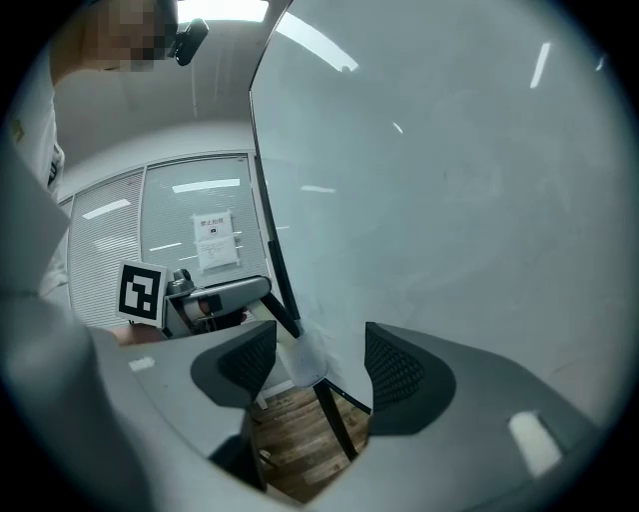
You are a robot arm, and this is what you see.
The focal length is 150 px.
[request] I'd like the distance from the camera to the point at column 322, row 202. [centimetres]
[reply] Looks like 16.8 cm.
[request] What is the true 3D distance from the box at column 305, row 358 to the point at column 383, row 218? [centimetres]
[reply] Roughly 22.6 cm.
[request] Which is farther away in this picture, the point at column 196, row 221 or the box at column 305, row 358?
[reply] The point at column 196, row 221, I'd say.
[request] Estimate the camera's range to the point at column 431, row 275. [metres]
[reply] Around 0.090 m.
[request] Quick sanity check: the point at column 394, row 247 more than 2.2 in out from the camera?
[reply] yes
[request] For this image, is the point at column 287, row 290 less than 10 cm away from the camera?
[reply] no
